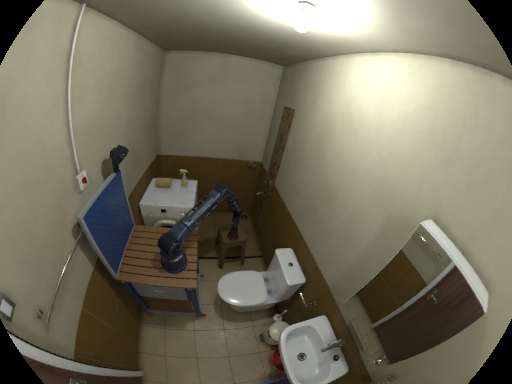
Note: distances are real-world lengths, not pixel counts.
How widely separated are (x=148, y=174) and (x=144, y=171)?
0.491ft

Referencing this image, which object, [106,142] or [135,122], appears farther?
[135,122]

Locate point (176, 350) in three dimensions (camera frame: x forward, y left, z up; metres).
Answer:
(1.026, 0.766, -1.526)

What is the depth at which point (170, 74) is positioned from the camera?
1626mm

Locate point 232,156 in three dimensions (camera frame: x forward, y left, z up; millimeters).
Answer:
(2469, 344, 520)

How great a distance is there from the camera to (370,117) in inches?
29.24

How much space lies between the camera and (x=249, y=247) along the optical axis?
242.7cm

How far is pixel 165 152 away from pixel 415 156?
263.9cm

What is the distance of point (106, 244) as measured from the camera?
75.3 centimetres

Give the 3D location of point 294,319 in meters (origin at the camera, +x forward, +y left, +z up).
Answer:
(1.317, -0.372, -1.231)

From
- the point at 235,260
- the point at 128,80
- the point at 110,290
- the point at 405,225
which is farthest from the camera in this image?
the point at 235,260

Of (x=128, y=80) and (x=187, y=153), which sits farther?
(x=187, y=153)

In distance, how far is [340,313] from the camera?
2.686 feet

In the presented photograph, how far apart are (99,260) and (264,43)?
209.8cm

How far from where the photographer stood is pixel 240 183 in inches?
108.34

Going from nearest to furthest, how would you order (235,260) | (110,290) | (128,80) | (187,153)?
(110,290)
(128,80)
(235,260)
(187,153)

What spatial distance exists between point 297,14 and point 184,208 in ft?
5.869

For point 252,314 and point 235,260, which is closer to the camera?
point 252,314

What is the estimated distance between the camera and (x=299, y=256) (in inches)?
55.36

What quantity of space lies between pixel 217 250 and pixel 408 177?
6.782ft

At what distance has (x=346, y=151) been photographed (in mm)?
950

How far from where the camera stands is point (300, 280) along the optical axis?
1.225 meters

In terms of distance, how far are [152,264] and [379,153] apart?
159.0 centimetres
